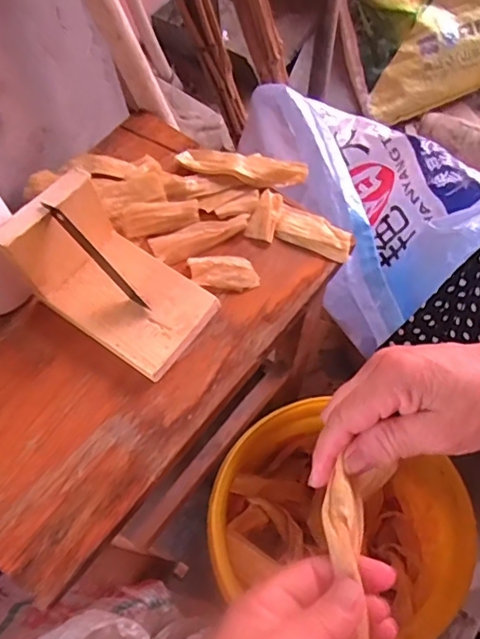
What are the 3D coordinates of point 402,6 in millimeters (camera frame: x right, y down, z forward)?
(293, -562, 983)

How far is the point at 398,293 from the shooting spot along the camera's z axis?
62.9 cm

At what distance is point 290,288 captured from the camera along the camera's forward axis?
0.413 metres

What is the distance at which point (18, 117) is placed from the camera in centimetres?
45.4

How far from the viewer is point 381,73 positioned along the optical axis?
1.004 m

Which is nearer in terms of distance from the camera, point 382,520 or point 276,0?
point 382,520

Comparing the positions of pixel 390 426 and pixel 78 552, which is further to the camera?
pixel 78 552

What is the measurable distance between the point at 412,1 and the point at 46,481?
3.301 feet

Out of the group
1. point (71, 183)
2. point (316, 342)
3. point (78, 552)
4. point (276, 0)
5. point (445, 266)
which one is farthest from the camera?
point (276, 0)

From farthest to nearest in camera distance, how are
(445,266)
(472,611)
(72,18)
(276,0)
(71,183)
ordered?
(276,0), (472,611), (445,266), (72,18), (71,183)

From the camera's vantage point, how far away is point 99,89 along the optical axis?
21.93 inches

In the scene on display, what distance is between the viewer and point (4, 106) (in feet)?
1.428

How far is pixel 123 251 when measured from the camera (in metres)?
0.412

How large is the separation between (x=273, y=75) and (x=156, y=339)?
1.546 ft

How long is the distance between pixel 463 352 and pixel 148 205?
10.40 inches

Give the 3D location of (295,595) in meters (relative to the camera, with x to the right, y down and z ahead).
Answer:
(0.029, 0.142, 0.271)

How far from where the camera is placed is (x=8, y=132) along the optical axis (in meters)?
0.448

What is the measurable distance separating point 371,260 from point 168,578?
0.475 meters

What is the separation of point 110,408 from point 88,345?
5.3 centimetres

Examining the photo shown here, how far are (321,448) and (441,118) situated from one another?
749 millimetres

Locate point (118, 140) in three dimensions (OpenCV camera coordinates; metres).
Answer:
(-0.107, -0.157, 0.484)

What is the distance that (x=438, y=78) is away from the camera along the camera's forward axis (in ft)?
3.214
